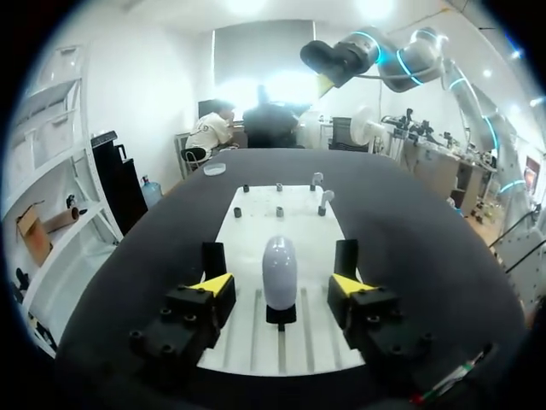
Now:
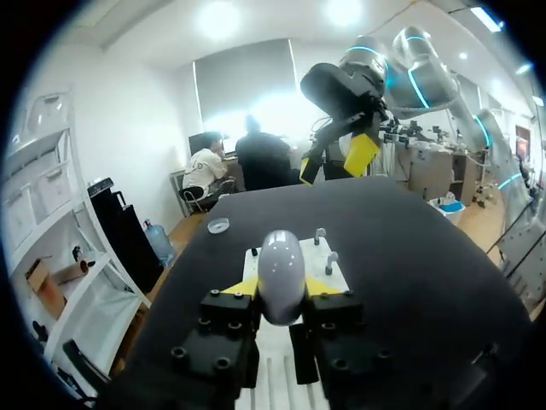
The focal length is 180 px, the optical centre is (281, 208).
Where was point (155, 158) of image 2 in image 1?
[162, 118]
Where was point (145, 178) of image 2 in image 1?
[149, 137]
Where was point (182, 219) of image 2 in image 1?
[180, 181]
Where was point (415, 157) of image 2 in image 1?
[421, 156]
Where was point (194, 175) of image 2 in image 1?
[199, 136]
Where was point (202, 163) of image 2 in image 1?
[208, 126]
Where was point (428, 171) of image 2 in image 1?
[432, 171]
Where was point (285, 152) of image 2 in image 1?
[292, 126]
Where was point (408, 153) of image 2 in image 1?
[415, 151]
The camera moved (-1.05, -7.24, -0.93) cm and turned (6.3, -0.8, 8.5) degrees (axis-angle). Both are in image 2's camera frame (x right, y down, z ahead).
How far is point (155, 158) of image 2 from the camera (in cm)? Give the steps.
Same point in image 1: (162, 118)
Lens distortion: too large to triangulate
Estimated depth: about 183.3 cm
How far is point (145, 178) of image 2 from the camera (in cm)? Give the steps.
Same point in image 1: (149, 137)
Lens distortion: too large to triangulate
Estimated depth: about 167.1 cm
